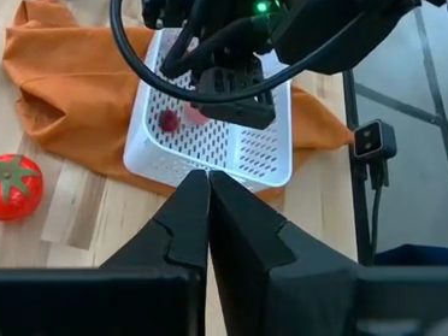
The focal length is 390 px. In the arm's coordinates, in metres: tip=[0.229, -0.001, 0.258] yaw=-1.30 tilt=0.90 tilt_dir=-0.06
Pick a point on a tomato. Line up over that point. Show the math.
Tomato: pixel (7, 185)
Going straight down, the gripper lands at: (71, 284)
Error right in the image ≈ -0.065 m
Error up in the image ≈ 0.066 m
Image right, in the arm's axes = (cos(yaw), sin(yaw)) = (cos(-1.30), sin(-1.30)) = (0.267, -0.964)
Image up, in the arm's axes = (-sin(yaw), cos(yaw)) = (0.964, 0.267)
Move = error right · image right + error up · image up = -0.065 · (0.267, -0.964) + 0.066 · (0.964, 0.267) = (0.046, 0.080) m
New position = tip + move = (0.229, -0.001) + (0.046, 0.080) = (0.275, 0.079) m
Distance to move = √(0.046² + 0.080²) = 0.092 m
Lined up before the move (within 0.02 m)? 0.092 ≥ 0.02, so no
